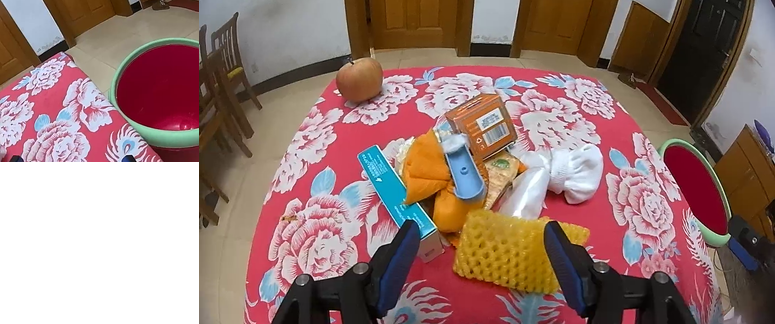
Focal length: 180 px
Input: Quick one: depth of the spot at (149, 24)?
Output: 1.78 m, roughly.
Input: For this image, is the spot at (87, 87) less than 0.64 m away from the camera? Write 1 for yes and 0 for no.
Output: 1
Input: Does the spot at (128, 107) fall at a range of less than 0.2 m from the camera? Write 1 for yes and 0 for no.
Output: 0
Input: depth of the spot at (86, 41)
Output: Maybe 1.98 m.
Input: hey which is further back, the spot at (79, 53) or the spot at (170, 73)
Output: The spot at (79, 53) is deeper.
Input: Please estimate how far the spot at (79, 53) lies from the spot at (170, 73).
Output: I'd say 1.47 m.
